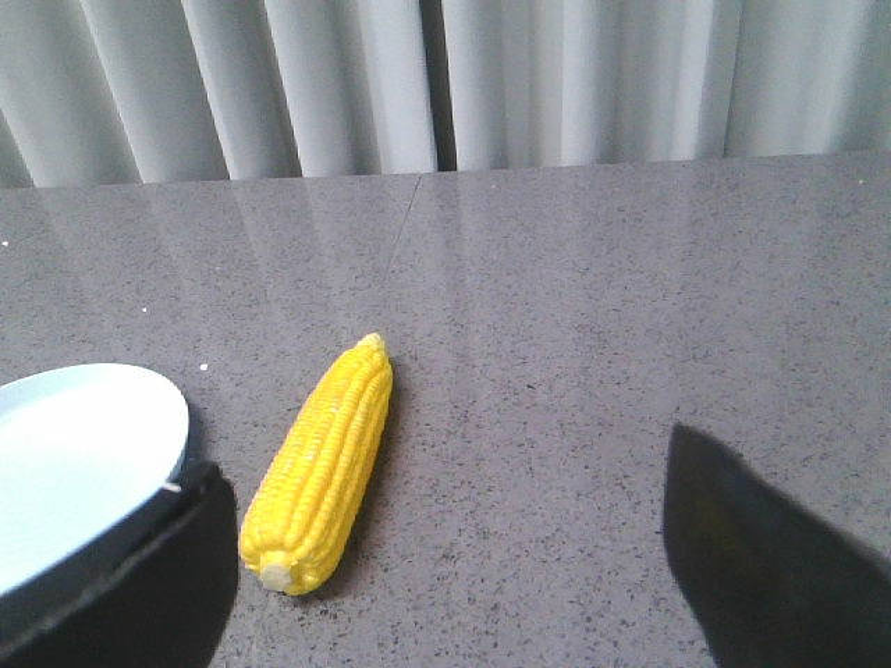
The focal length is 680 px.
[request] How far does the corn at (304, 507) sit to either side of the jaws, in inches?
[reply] left 2.6
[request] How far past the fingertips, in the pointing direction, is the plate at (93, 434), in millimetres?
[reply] 286
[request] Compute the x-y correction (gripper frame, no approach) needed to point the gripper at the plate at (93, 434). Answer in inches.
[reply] left 8.9; down 6.0
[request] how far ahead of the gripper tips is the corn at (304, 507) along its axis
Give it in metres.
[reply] 0.166
